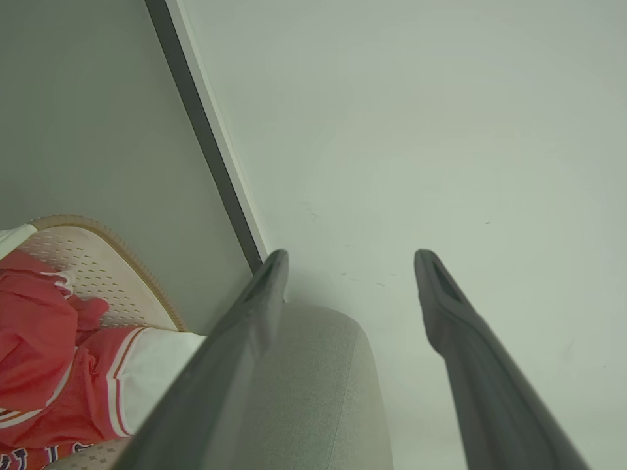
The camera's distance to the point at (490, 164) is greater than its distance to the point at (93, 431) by 183 mm.
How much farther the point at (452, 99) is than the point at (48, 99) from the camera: 70 mm.
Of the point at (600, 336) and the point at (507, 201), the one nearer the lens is the point at (507, 201).
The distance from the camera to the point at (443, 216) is 640 mm.
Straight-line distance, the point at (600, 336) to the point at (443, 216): 538 mm.
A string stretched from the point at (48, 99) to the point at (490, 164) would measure 701 mm.
